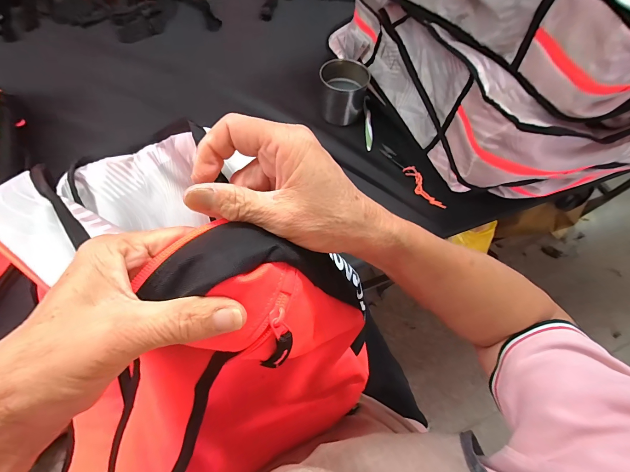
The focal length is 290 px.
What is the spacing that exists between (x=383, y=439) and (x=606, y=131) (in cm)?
49.2

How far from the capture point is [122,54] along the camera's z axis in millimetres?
798

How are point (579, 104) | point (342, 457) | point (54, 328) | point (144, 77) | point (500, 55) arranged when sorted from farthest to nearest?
point (144, 77)
point (500, 55)
point (579, 104)
point (342, 457)
point (54, 328)

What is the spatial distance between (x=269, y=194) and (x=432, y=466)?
0.26 m

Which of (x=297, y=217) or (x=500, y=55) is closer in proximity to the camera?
(x=297, y=217)

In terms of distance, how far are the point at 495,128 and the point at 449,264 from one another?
234 millimetres

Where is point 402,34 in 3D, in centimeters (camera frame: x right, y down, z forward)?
(16.2, -37.4, 54.3)

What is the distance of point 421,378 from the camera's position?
44.76 inches

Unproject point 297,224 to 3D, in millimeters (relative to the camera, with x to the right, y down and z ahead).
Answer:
(-11, -7, 177)

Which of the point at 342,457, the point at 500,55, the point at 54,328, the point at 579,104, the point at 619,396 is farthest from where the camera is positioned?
the point at 500,55

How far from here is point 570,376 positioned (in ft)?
0.70

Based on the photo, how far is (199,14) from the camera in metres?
0.81

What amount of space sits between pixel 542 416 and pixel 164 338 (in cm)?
24.8

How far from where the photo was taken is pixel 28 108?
59.2cm

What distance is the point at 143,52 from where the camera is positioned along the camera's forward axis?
802 millimetres

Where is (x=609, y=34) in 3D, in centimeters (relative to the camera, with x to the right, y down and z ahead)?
(28.6, -19.6, 28.5)

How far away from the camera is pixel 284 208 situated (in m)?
0.17

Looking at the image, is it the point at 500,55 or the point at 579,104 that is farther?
the point at 500,55

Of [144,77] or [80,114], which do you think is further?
[144,77]

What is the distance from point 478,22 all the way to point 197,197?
45.2 centimetres

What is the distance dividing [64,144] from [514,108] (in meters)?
0.77

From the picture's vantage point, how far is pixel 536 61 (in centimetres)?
35.9

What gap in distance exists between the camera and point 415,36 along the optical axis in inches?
20.52
